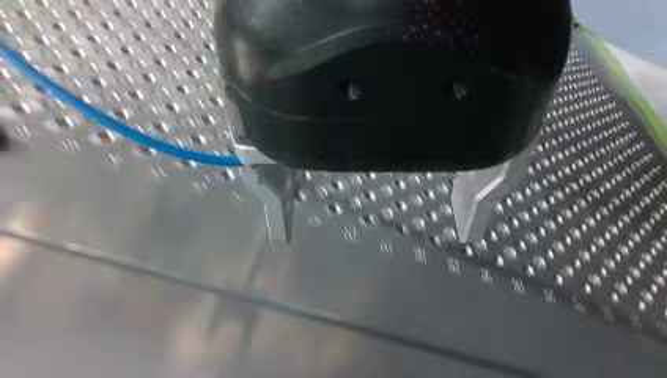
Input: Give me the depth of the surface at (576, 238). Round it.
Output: Approximately 0.33 m
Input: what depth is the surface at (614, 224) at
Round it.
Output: Approximately 0.36 m
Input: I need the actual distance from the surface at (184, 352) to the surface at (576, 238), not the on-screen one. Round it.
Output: Approximately 0.27 m
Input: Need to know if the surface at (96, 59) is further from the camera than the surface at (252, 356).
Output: Yes
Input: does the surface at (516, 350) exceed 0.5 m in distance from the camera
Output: No
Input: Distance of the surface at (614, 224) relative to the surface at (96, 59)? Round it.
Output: Approximately 0.37 m
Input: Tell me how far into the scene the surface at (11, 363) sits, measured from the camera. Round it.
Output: Approximately 0.15 m
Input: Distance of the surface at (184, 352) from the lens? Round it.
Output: Approximately 0.18 m
